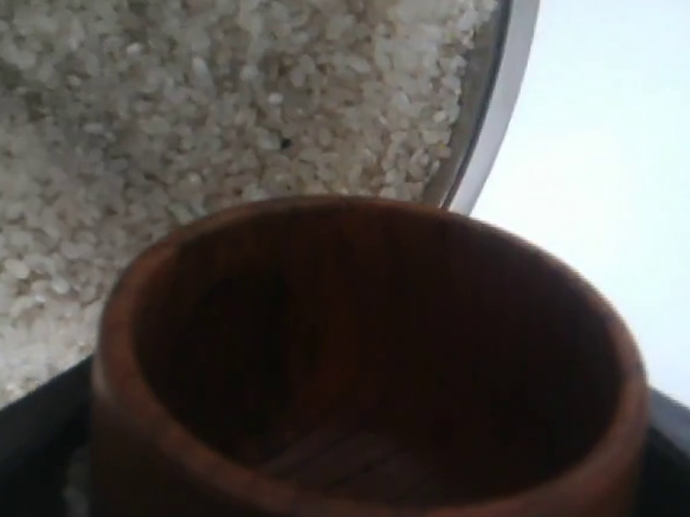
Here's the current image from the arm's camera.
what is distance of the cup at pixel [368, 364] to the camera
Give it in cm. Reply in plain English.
Along the camera's viewing axis, the cup at pixel [368, 364] is 12.1 cm out.

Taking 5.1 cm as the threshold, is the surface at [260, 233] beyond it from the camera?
yep

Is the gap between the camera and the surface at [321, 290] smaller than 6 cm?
nope

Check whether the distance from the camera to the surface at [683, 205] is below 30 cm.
yep

